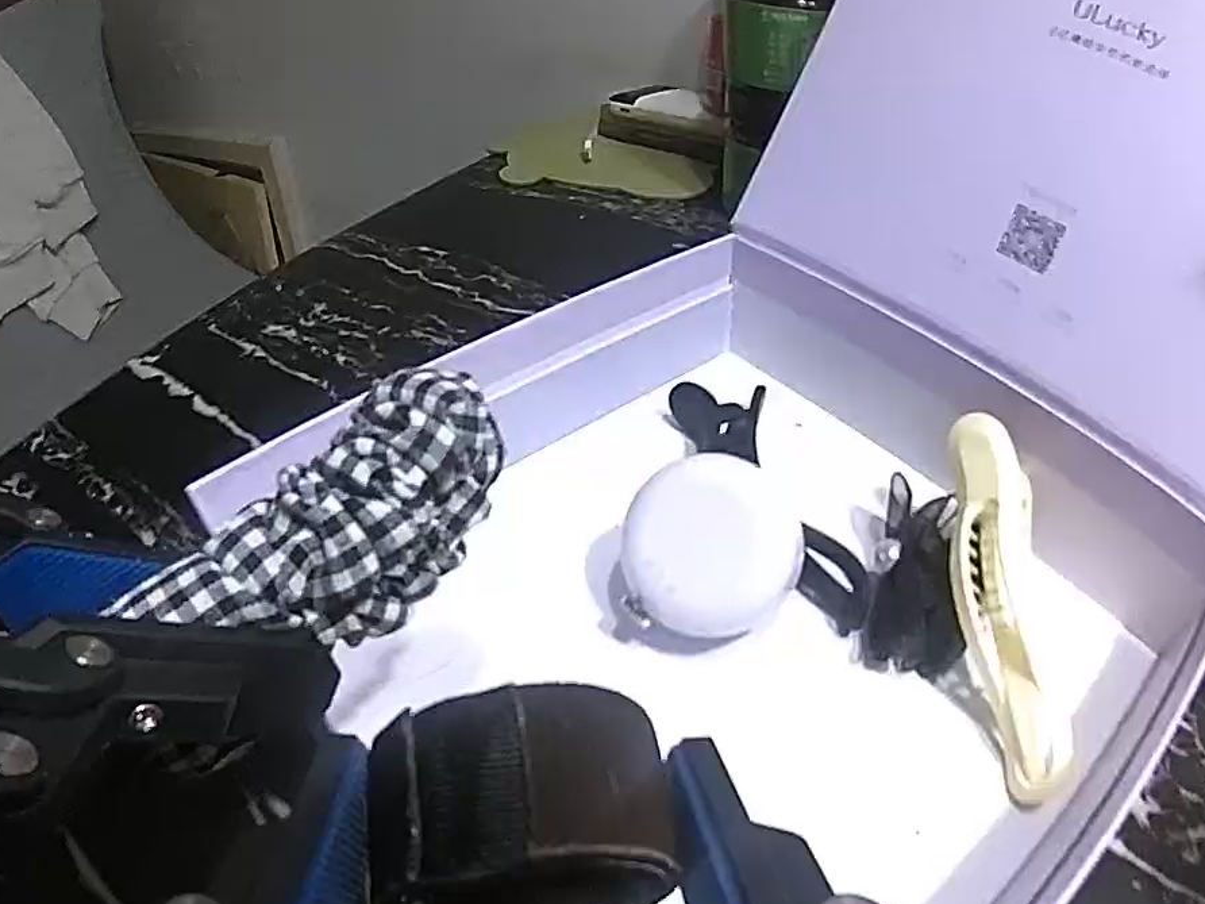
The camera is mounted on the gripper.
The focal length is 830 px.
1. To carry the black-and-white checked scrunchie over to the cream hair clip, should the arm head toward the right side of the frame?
Yes
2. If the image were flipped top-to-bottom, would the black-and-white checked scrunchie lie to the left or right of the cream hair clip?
Left
